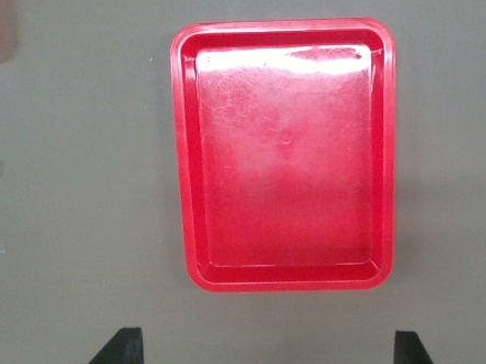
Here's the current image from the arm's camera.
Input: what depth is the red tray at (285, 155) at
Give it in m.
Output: roughly 0.549 m
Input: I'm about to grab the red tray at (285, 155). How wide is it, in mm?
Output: roughly 263 mm
